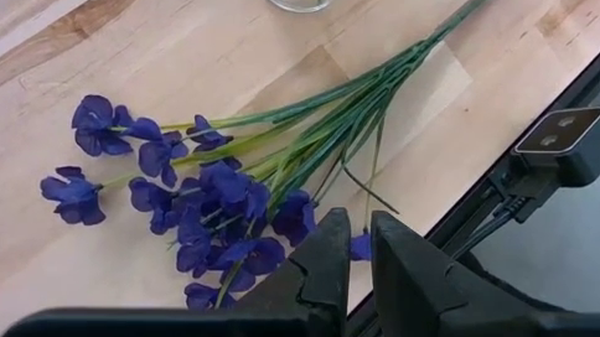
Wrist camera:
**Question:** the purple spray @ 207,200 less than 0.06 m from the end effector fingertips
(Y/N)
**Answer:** N

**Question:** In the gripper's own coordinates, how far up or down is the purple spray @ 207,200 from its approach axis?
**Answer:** down by 0.020 m

